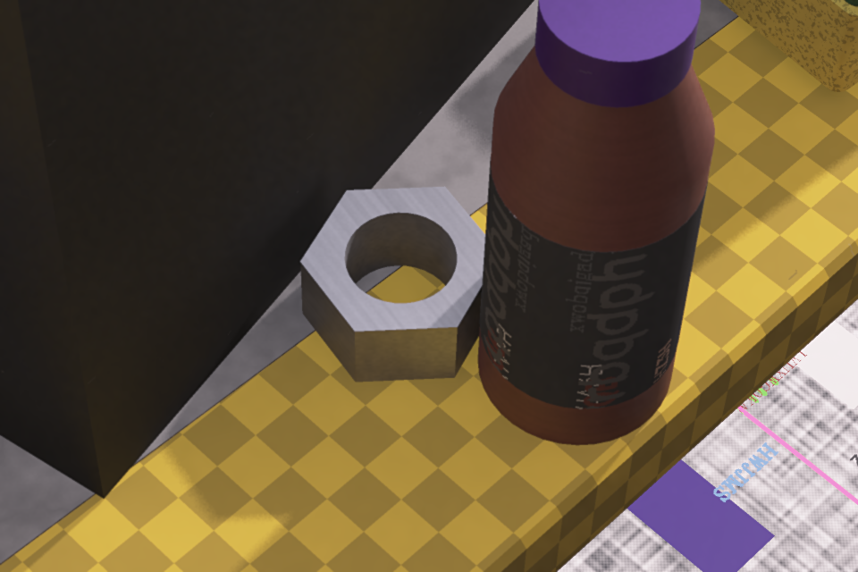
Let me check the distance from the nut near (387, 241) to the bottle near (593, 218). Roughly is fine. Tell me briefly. My estimate is 4 inches.
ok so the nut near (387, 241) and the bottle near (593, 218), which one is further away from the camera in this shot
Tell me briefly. It's the nut.
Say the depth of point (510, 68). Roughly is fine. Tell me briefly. That's 24 inches.
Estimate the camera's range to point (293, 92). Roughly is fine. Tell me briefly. Close to 20 inches.
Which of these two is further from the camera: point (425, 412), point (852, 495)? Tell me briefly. Point (852, 495) is the farther one.
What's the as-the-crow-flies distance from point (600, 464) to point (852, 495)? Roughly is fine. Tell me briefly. Approximately 38 inches.
